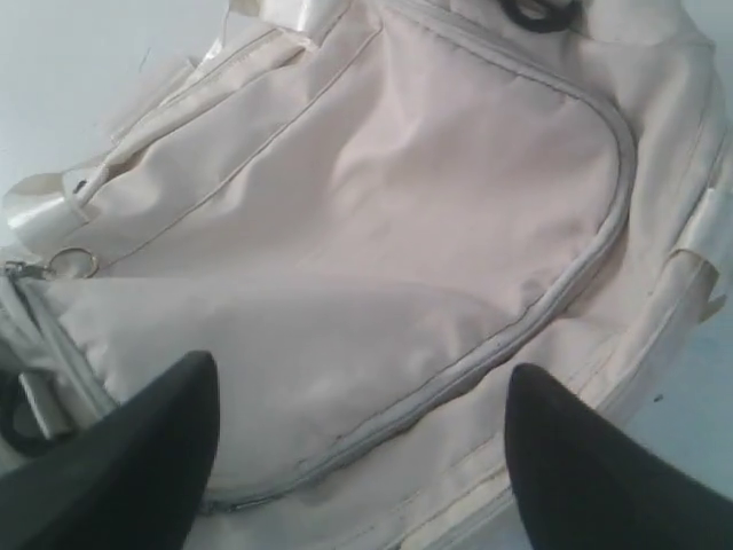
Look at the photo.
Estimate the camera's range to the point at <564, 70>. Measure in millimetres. 297 millimetres.
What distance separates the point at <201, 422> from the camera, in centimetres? 10.8 centimetres.
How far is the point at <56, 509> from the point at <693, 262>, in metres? 0.261 metres.
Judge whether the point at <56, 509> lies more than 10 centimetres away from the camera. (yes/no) No.
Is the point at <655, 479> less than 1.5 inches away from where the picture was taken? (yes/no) No.
